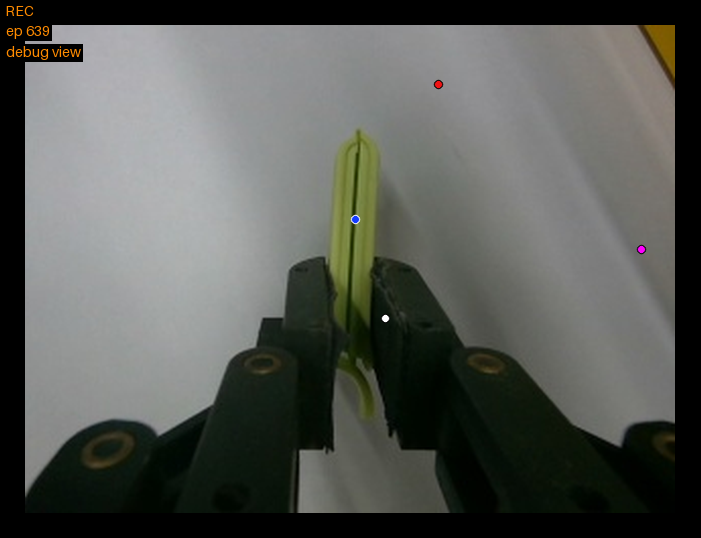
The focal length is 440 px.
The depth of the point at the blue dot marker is 8.6cm.
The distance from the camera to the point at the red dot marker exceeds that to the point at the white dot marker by 6.3cm.
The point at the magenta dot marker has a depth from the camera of 14.4cm.
